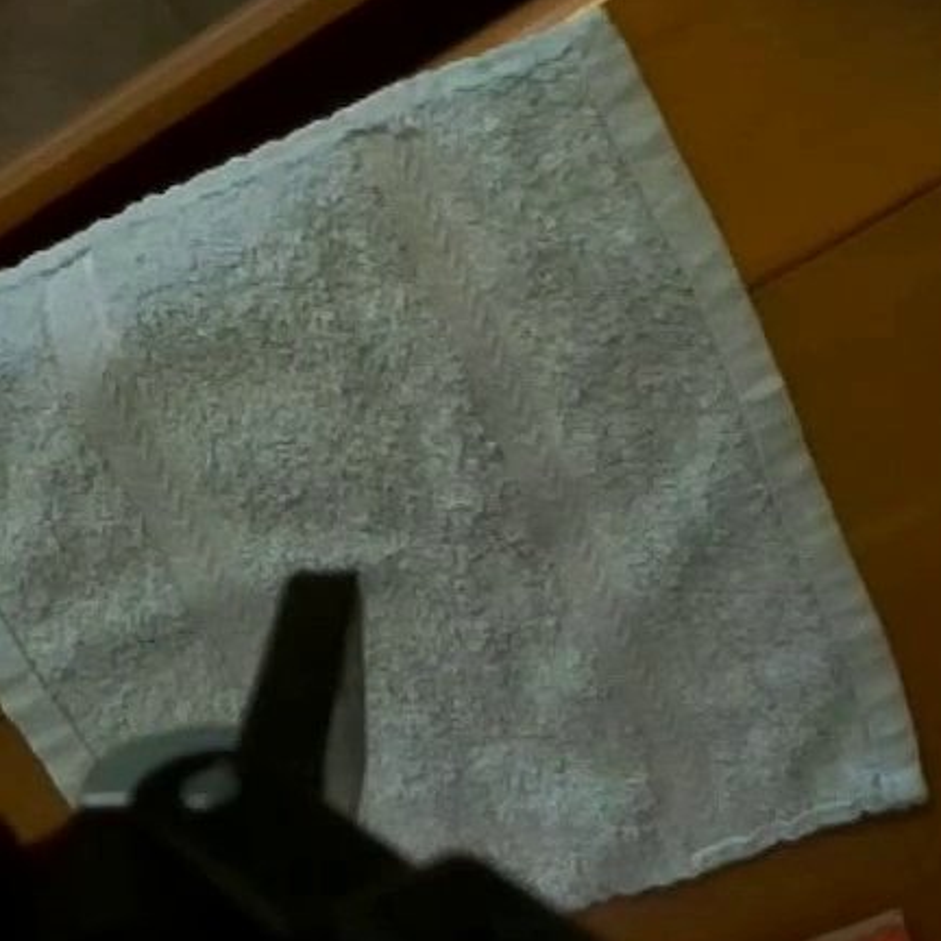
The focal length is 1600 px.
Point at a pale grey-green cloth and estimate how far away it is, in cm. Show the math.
Location: (445, 404)
Edges: (0, 707), (785, 392)
Size in pixels = √((785 - 0)² + (707 - 392)²) = 846 px
True size ≈ 23.2 cm
Distance from the camera = focal length · true size / size in pixels = 1600 · 23.2 / 846 = 43.9 cm
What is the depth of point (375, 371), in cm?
41.0
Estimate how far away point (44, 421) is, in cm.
41.5
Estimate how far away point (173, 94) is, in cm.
50.2
